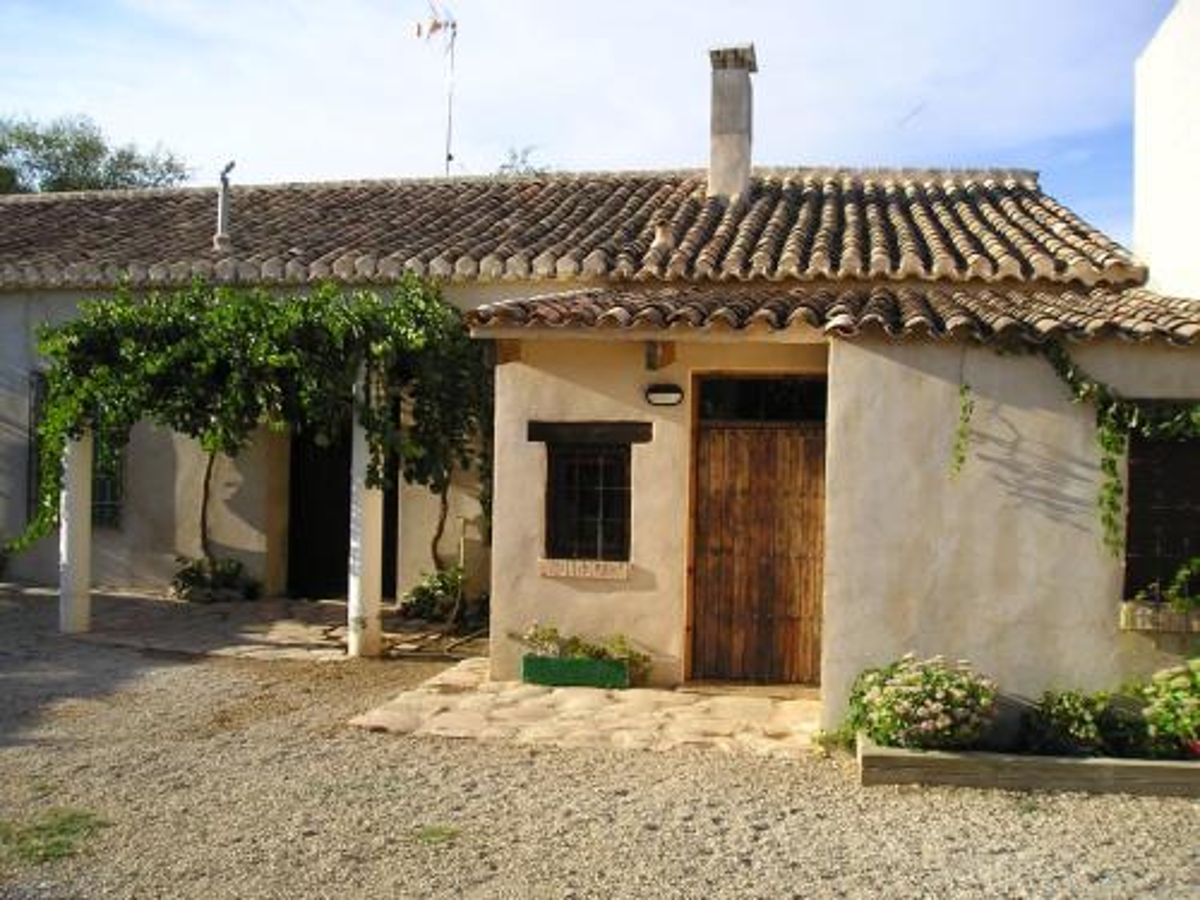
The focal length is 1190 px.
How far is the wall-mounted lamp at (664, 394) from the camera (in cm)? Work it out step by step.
Endpoints: (644, 394), (684, 394)
Real size ≈ 31.1 cm
Apparent size = 684 - 644 = 40 px
Distance = focal length × real size / apparent size = 1190 × 31.1 / 40 = 925.2 cm
